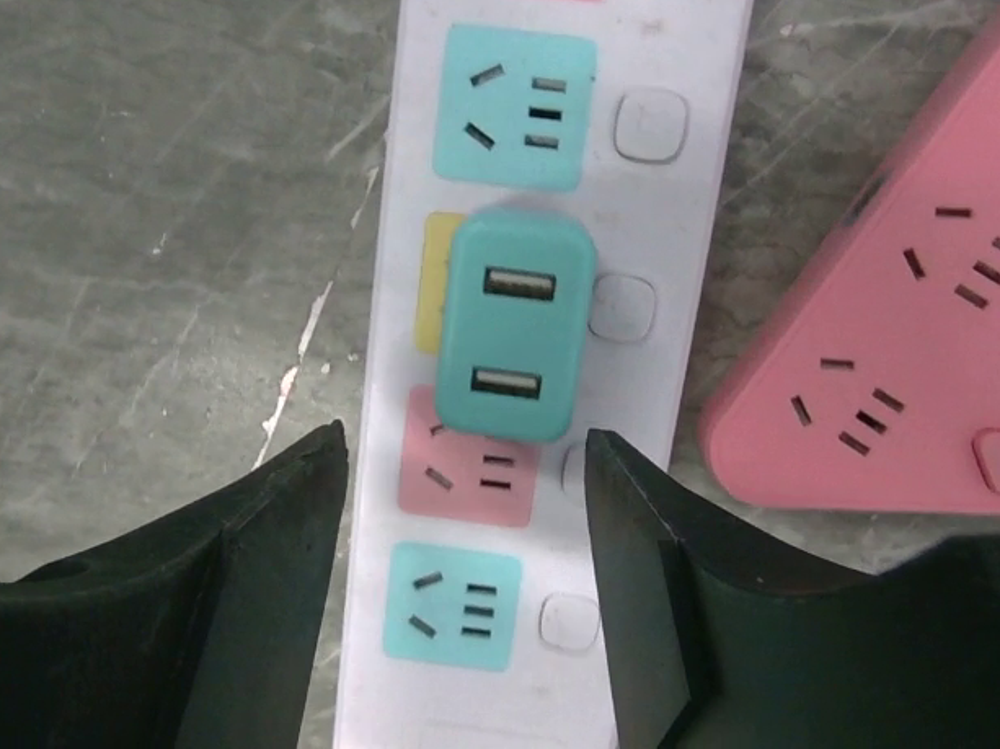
Q: If you rotated this photo by 180 degrees, would the socket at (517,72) be the higher of the two, compared with the plug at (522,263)?
A: no
Q: Sorting the plug and the socket by pixel row counted from the top, smallest first, which ends up first in the list: the socket or the plug?
A: the socket
